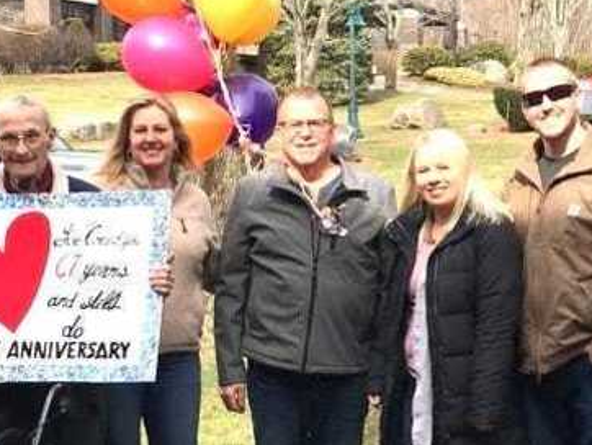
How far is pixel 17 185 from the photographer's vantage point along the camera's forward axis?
4.25 metres

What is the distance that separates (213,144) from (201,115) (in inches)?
6.8

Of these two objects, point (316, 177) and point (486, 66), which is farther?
point (486, 66)

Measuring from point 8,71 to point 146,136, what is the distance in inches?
1759

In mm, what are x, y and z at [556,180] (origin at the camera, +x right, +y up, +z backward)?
(835, 134, -4480)

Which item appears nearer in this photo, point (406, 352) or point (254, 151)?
point (406, 352)

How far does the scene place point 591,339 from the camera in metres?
4.41

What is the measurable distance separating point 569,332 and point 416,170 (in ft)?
2.32

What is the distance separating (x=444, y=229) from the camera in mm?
4521

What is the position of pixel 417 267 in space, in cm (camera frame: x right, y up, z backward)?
(40, -15, -455)

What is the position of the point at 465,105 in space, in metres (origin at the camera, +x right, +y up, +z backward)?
(5.66, 3.92, -46.72)

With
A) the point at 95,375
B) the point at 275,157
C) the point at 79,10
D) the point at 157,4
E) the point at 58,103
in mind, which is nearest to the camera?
the point at 95,375

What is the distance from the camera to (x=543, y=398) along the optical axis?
4600 millimetres

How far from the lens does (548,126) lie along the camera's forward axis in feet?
14.8

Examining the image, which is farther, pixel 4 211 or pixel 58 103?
pixel 58 103

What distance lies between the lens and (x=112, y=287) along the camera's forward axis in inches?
164

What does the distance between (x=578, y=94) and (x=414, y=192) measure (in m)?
0.62

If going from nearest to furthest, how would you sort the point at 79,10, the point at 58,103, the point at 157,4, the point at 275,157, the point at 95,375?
the point at 95,375
the point at 275,157
the point at 157,4
the point at 58,103
the point at 79,10

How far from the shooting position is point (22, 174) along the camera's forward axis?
422 centimetres

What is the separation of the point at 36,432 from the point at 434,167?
151cm

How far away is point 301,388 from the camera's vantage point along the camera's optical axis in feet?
15.6

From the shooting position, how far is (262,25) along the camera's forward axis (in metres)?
7.29

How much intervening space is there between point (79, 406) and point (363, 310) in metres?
1.01
